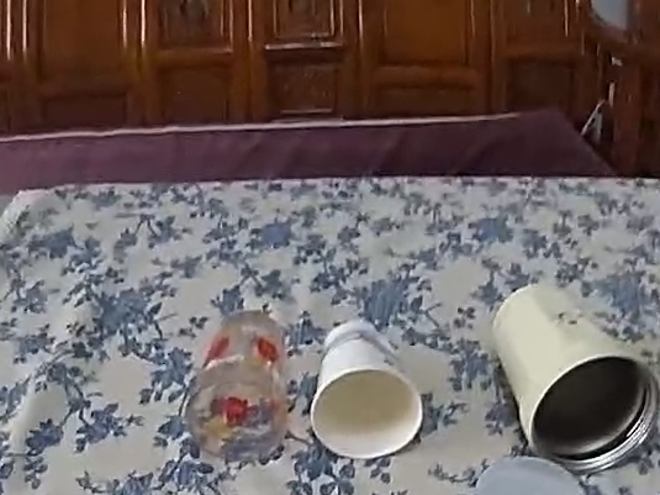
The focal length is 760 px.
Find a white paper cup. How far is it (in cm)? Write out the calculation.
Position in the image: (364, 398)
Opposite edges: (318, 381), (421, 402)
Size in pixels = √((421 − 318)² + (402 − 381)²) = 105 px
True size ≈ 6.9 cm
Distance = focal length × true size / size in pixels = 760 × 6.9 / 105 = 49.9 cm
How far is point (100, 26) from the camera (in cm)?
145.6
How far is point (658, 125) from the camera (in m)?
1.114
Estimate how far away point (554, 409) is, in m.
0.495
